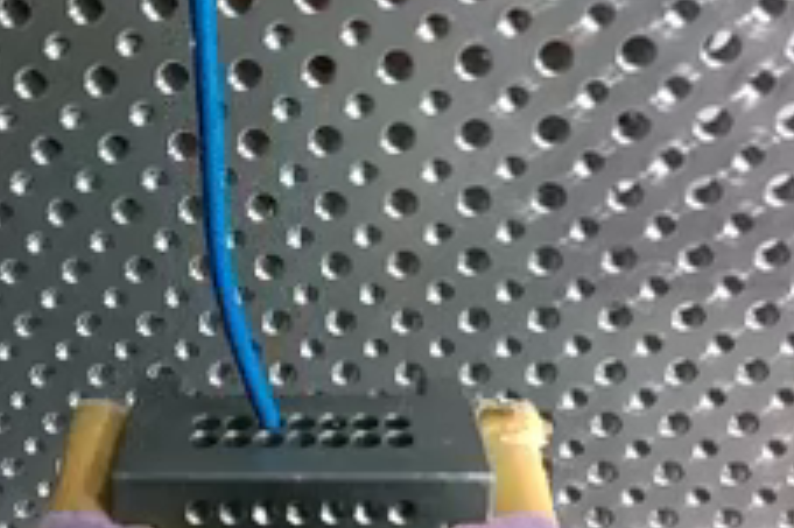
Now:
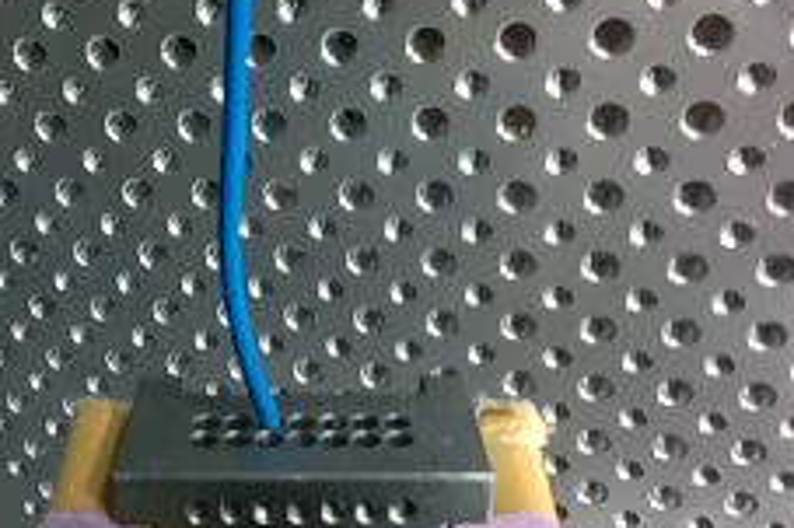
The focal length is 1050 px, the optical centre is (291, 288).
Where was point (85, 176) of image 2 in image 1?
out of view
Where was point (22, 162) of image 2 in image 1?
out of view
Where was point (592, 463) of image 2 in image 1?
hidden
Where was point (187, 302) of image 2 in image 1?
[3, 367]
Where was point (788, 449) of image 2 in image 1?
hidden
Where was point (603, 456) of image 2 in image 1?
hidden
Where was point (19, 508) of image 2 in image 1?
out of view
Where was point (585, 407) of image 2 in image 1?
hidden
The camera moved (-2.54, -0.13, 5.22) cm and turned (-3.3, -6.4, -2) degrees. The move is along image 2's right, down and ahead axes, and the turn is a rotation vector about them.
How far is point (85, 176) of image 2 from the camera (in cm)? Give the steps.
In image 1: out of view, so can't triangulate
Depth by eye ≈ 28.6 cm
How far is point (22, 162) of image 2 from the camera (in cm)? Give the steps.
In image 1: out of view, so can't triangulate
Depth by eye ≈ 29.0 cm
